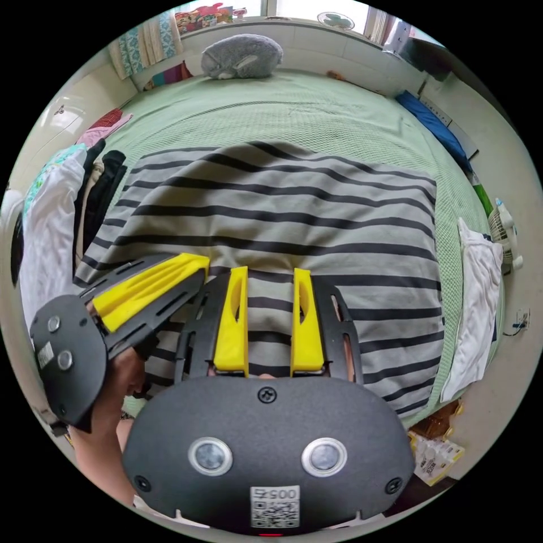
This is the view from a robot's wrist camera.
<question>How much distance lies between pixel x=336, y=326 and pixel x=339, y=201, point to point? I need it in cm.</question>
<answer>14.1 cm</answer>
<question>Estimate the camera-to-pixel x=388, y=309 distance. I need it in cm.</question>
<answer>12.5 cm</answer>
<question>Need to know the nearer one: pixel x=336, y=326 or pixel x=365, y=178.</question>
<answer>pixel x=336, y=326</answer>
